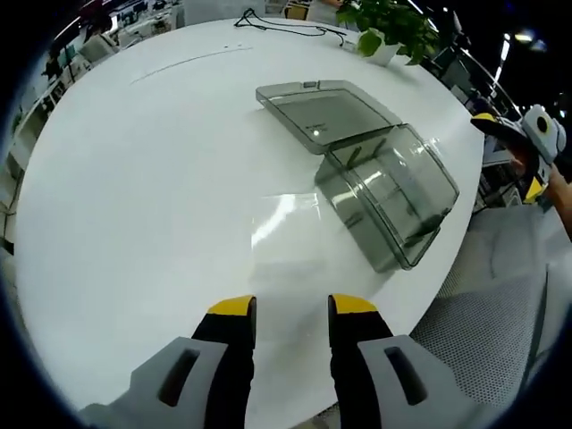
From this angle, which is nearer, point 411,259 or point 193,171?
point 411,259

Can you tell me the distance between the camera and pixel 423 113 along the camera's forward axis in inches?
13.58

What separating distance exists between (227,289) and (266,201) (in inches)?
3.16

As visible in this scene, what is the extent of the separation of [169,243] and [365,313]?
0.149m

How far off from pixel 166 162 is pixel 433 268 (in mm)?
321

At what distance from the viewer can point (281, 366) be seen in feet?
0.362

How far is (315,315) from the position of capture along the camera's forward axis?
13.2cm

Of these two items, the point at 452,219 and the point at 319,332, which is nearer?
the point at 319,332

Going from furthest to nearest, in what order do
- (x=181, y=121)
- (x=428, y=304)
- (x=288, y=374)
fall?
(x=181, y=121)
(x=428, y=304)
(x=288, y=374)

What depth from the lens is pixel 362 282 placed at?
0.150m

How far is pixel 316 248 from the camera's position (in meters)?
0.155

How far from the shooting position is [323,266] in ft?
0.491

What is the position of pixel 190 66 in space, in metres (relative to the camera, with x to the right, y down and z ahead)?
(-0.191, -0.282, 0.241)

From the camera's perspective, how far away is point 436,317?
0.147 meters

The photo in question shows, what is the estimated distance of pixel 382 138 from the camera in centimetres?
19.1

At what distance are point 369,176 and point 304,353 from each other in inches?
7.46

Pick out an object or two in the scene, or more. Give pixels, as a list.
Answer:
- clear divider (286,219)

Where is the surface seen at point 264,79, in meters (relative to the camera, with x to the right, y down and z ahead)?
(-0.042, -0.212, 0.244)
